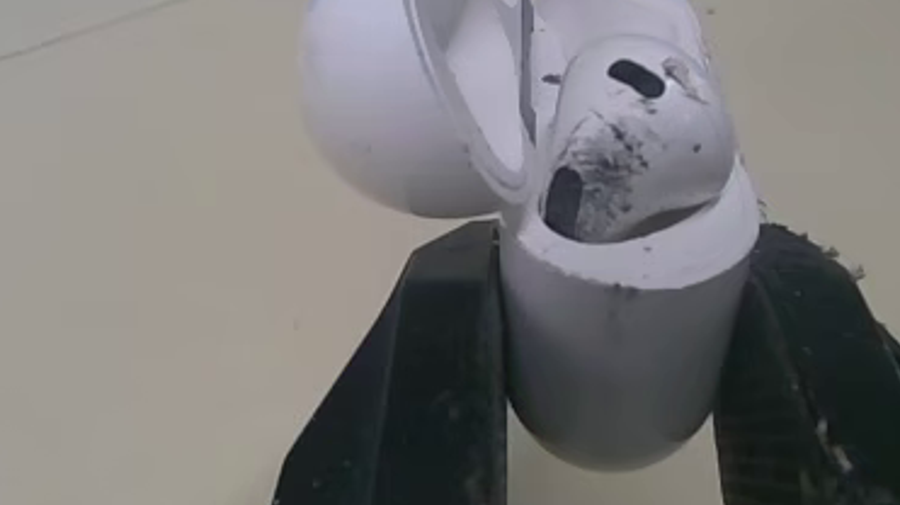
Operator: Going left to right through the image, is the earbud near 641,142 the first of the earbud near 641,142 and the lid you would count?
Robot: no
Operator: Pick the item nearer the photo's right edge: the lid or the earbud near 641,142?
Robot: the earbud
